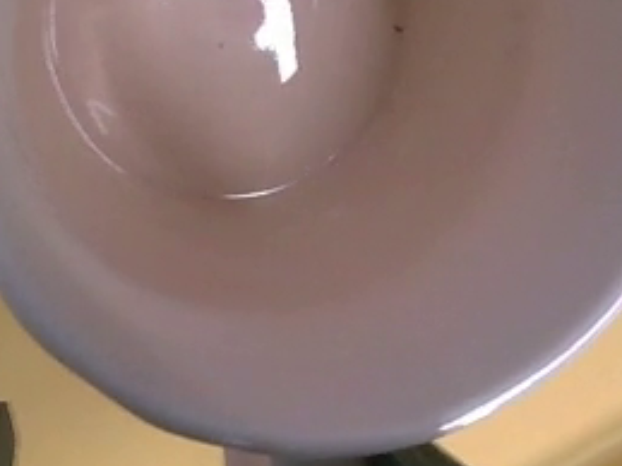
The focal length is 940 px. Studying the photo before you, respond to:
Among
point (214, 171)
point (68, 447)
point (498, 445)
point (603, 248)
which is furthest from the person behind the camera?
point (498, 445)

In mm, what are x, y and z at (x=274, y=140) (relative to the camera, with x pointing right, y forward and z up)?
(-7, 174, 17)

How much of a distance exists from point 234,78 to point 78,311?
0.079 metres

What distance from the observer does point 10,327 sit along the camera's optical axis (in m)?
0.190

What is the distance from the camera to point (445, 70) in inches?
6.12

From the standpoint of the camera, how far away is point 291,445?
0.109 m

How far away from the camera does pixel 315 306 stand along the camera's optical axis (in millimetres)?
125

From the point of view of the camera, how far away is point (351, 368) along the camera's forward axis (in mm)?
116

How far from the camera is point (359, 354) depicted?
0.117m

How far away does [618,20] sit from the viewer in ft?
0.384

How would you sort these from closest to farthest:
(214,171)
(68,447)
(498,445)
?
(214,171)
(68,447)
(498,445)

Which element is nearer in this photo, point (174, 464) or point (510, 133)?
point (510, 133)

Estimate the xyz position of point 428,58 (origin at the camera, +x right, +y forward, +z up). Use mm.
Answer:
(19, 162, 29)

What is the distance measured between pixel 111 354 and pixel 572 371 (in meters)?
0.150

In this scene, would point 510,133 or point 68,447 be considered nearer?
point 510,133

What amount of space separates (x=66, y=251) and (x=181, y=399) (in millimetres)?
21

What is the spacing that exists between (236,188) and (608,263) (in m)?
0.079

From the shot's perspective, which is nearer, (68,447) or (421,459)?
(421,459)

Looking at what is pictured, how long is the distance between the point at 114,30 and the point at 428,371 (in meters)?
0.086

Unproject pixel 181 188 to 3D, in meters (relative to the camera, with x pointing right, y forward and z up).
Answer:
(-0.024, 0.173, 0.008)

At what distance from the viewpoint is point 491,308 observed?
0.391 feet

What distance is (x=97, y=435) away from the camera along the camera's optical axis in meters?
0.201
